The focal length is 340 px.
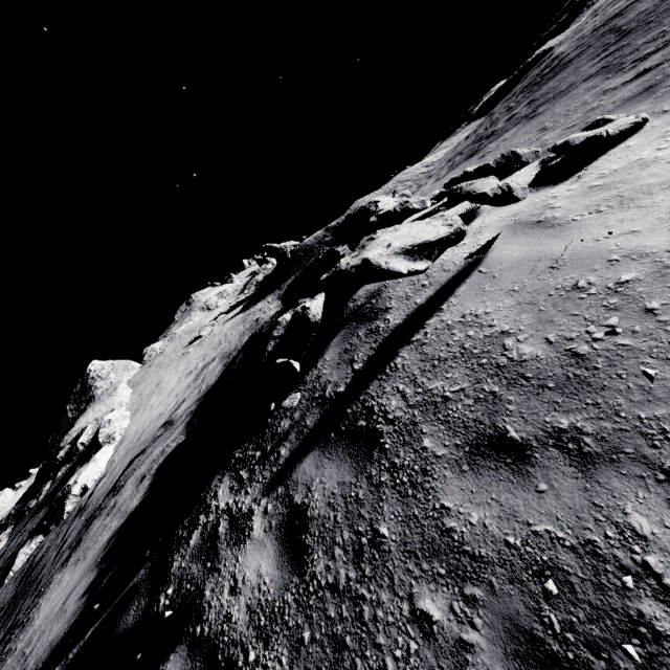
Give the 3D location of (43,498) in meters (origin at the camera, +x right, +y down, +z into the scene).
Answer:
(-24.52, 13.78, 28.17)

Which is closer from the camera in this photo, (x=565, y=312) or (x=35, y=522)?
(x=565, y=312)

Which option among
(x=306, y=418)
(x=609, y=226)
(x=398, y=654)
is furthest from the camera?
(x=306, y=418)

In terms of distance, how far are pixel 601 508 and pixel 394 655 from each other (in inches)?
56.6

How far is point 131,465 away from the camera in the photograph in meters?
11.6

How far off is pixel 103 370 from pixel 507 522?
57489 millimetres

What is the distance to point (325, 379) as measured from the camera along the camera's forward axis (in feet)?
15.0

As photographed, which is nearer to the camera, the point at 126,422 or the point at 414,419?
the point at 414,419

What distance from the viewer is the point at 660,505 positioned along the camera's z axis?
5.26 ft

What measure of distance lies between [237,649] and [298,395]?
2.13 m

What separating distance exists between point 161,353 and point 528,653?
50.6 meters

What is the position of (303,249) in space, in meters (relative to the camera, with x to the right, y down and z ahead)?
(-3.63, -9.69, 38.06)

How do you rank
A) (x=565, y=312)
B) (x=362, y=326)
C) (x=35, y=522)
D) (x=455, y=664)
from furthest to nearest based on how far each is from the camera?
1. (x=35, y=522)
2. (x=362, y=326)
3. (x=565, y=312)
4. (x=455, y=664)

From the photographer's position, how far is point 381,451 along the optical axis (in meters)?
3.03

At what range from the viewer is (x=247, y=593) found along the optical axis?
296cm

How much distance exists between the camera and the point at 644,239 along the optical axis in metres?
2.62

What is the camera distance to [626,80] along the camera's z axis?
20.8ft

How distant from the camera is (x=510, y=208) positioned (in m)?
4.74

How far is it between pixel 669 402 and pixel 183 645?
4.06 m

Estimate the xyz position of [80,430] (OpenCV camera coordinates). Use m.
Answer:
(-25.21, 9.47, 33.12)

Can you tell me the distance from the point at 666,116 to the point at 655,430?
4.81 metres

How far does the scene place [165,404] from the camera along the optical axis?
24.2 m
